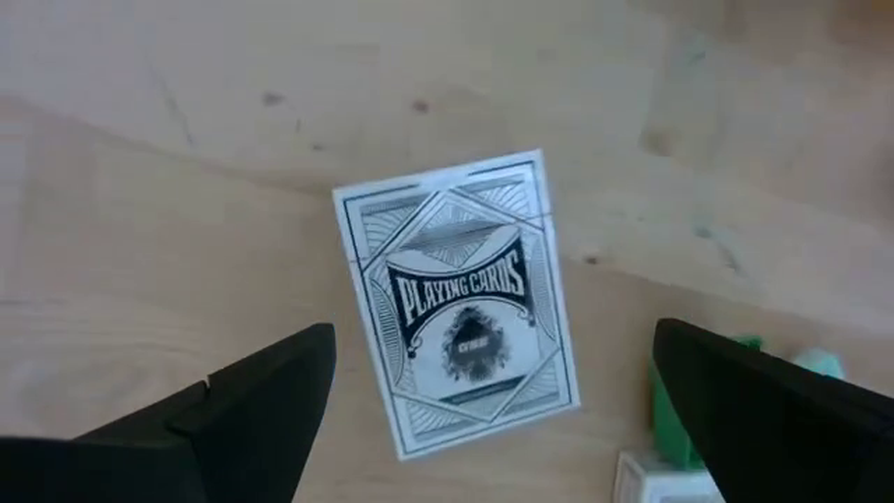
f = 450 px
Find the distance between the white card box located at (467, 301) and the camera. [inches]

5.7 inches

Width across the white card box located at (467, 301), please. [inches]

2.6 inches

